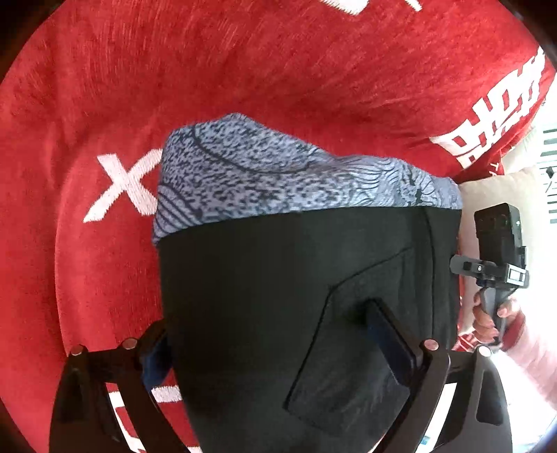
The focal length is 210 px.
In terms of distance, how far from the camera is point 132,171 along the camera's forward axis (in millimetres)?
109

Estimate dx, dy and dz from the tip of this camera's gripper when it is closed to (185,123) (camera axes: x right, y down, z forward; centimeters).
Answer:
(-6.6, -11.4, -0.4)

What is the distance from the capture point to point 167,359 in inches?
2.97

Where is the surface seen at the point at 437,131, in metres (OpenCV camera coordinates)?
(0.201, -0.132, 0.191)

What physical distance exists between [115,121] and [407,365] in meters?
0.211

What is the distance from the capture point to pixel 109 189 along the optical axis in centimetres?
10.1

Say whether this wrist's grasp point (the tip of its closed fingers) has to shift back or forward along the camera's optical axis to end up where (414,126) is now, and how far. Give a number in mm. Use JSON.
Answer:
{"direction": "forward", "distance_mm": 54}

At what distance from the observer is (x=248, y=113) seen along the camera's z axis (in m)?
0.145

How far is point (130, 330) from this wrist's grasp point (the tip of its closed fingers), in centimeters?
9.7

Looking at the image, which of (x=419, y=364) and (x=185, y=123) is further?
(x=185, y=123)

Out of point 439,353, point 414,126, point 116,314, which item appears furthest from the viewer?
point 414,126

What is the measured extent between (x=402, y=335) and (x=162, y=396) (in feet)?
0.475

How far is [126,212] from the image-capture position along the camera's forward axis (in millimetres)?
106

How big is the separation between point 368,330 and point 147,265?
0.130m

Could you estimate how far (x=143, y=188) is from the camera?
4.42 inches

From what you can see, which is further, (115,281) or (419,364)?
(115,281)

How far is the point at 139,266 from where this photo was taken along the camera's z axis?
0.106 m

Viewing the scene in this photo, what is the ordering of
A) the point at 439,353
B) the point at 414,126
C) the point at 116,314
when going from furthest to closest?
the point at 414,126, the point at 116,314, the point at 439,353

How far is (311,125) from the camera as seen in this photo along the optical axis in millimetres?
170

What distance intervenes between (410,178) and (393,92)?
80 millimetres

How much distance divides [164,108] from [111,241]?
0.093 m

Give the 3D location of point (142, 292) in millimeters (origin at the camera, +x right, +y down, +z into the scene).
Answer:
(-80, 33, 105)

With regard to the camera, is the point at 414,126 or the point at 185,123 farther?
the point at 414,126

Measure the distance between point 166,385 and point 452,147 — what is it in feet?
1.394

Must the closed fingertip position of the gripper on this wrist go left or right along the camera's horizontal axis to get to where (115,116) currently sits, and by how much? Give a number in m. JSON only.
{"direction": "left", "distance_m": 0.110}

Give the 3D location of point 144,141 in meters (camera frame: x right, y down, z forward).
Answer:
(-0.091, -0.064, 0.115)

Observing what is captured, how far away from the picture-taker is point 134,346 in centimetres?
6.4
